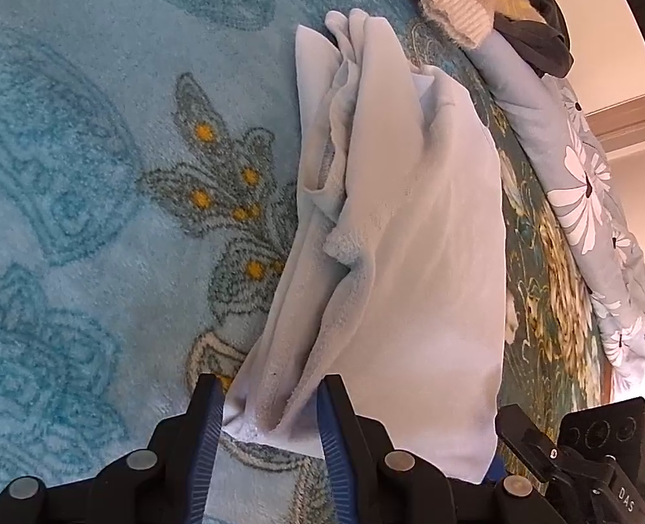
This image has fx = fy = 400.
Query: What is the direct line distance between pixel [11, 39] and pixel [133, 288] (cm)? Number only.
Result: 10.7
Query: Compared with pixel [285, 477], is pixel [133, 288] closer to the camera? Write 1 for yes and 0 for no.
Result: 1
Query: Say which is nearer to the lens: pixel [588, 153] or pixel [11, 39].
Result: pixel [11, 39]
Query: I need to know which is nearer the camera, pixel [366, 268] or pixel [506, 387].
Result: pixel [366, 268]
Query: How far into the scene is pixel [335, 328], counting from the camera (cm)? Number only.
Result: 13.2
